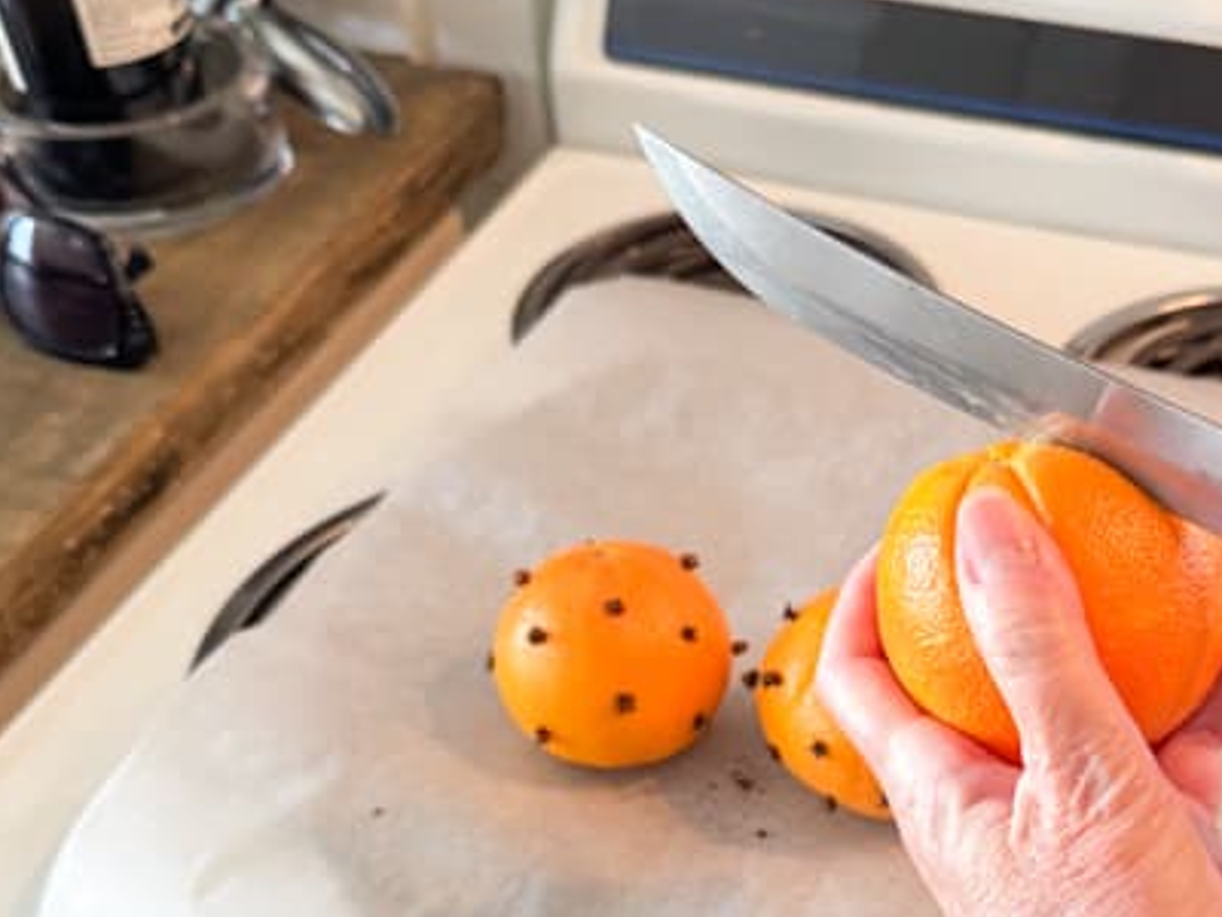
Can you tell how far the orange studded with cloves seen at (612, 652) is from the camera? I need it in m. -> 0.687 m
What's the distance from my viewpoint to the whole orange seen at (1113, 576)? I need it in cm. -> 61.1 cm
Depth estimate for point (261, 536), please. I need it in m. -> 0.806 m
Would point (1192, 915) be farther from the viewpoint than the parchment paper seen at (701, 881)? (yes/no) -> No
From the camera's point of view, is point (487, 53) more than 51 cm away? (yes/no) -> Yes
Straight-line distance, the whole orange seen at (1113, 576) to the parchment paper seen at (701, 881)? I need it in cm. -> 15.2 cm
